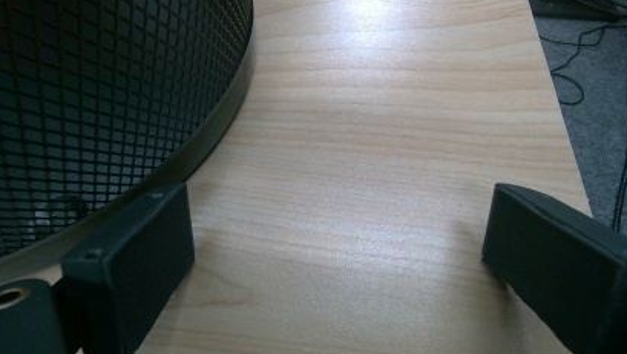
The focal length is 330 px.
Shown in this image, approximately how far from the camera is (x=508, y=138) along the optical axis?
0.118 m

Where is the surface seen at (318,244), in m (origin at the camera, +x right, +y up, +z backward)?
(0.001, -0.020, -0.100)

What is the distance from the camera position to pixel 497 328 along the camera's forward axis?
8.9cm

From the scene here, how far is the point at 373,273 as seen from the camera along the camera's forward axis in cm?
9.6

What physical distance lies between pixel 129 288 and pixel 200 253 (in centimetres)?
3.8

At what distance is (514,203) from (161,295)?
81 millimetres

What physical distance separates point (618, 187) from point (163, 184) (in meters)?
1.084

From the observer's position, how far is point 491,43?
141mm

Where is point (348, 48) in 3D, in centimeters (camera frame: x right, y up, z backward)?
(1.5, 5.4, -13.9)

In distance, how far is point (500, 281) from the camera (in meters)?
0.095

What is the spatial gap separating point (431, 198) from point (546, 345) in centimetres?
4.8

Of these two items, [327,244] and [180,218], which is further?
[327,244]

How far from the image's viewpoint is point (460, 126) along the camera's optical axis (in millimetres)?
120

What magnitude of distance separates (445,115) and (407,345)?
0.079 metres

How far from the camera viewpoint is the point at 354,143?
0.117m

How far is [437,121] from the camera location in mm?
121

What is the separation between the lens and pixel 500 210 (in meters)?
0.079

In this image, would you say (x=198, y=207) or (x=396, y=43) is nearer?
(x=198, y=207)

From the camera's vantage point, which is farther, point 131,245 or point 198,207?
point 198,207

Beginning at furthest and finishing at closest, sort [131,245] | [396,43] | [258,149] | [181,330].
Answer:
[396,43]
[258,149]
[181,330]
[131,245]

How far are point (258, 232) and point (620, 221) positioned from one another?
3.296ft

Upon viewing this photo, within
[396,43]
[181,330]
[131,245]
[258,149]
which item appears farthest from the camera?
[396,43]

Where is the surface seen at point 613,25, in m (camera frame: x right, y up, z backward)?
(0.984, 0.497, -1.098)
